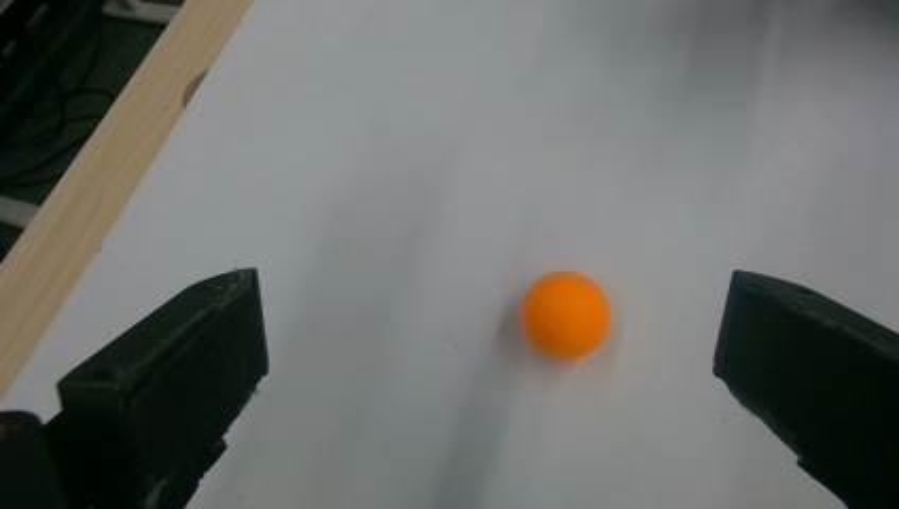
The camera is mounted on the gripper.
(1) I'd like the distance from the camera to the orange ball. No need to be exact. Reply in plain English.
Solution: 20 centimeters.
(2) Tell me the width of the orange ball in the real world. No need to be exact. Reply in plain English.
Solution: I'd put it at 4 centimeters.
